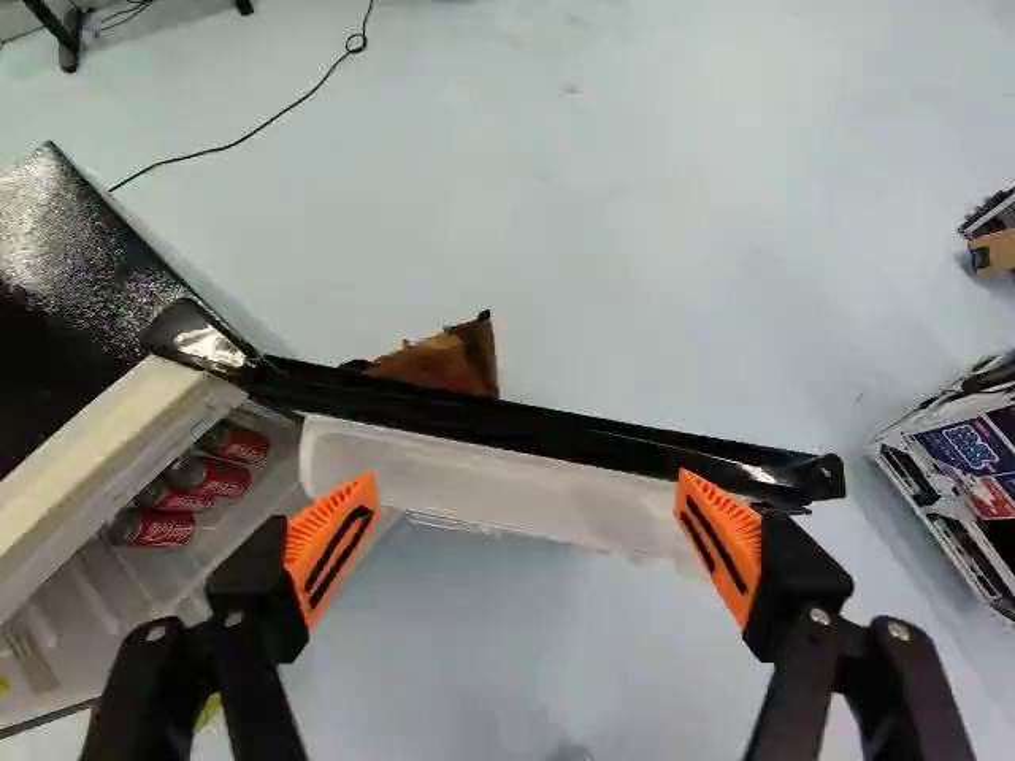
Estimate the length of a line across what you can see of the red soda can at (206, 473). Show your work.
Physical size: about 6.1 cm
Edges: (204, 495), (209, 456)
Apparent size = sqrt((209 - 204)^2 + (495 - 456)^2) = 39 px
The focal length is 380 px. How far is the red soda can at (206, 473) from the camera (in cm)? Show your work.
Distance = focal length * physical size / apparent size = 380 * 6.1 / 39 = 59.4 cm
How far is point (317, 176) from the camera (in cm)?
147.7
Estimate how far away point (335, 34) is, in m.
1.817
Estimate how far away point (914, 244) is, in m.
1.415
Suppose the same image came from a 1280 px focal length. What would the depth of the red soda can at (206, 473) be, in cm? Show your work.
Distance = focal length * physical size / apparent size = 1280 * 6.1 / 39 = 200.2 cm
